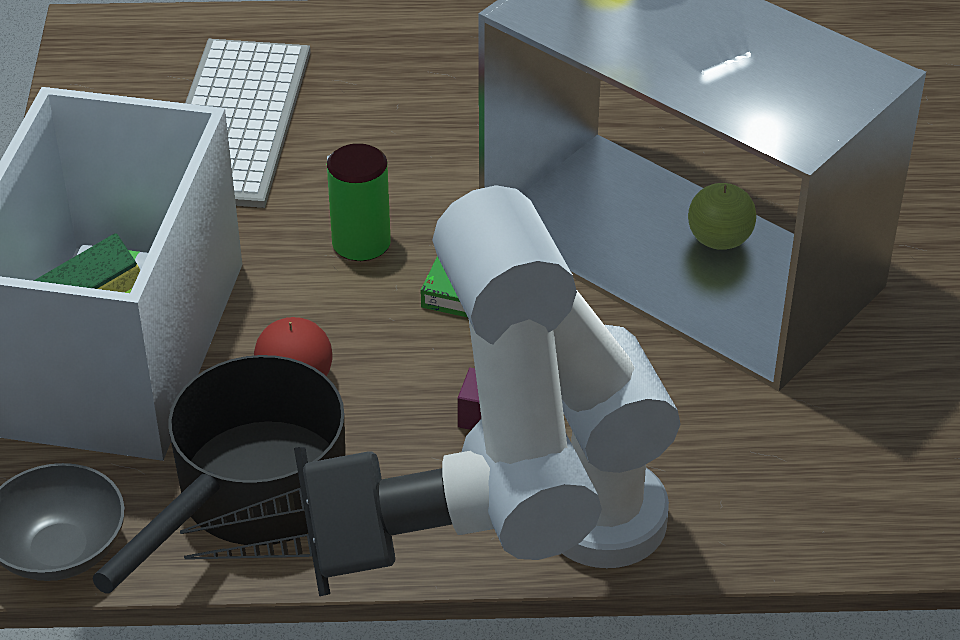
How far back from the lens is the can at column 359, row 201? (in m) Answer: 2.20 m
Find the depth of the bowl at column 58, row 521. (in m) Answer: 1.99 m
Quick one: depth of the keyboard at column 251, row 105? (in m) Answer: 2.45 m
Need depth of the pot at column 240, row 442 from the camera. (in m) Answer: 2.07 m
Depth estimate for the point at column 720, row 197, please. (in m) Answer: 2.23 m
